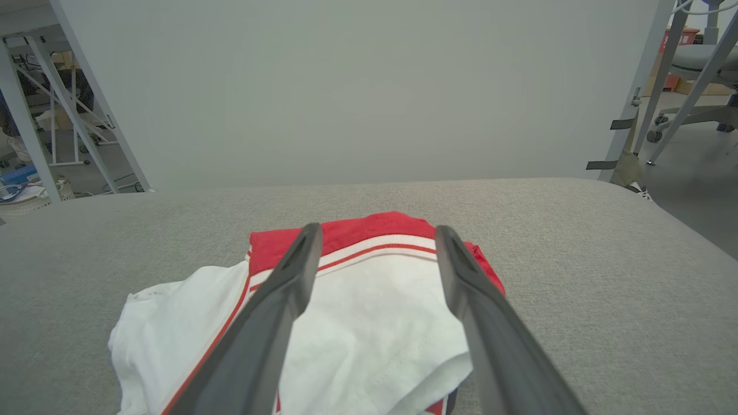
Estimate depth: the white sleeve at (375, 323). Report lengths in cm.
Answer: approx. 15.8 centimeters
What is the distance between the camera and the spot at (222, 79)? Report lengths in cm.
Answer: approx. 61.2 centimeters
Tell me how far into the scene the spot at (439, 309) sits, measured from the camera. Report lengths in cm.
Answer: approx. 15.0 centimeters
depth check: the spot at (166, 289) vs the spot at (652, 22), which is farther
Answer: the spot at (652, 22)
